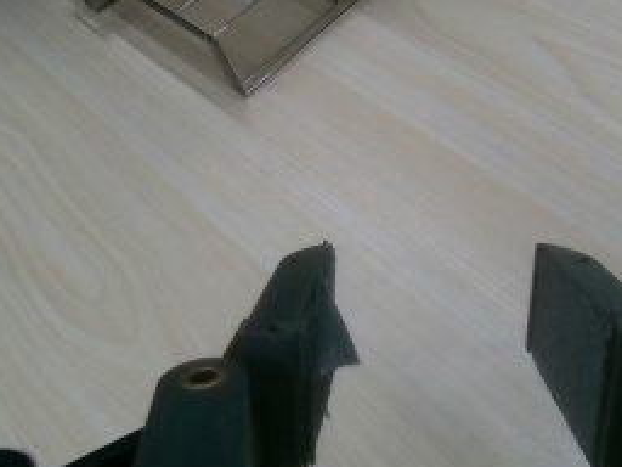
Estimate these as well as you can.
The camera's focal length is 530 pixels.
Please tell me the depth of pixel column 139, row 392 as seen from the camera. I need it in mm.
178 mm
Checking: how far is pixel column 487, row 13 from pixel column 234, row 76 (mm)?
116 mm
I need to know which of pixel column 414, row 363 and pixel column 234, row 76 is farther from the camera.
pixel column 234, row 76
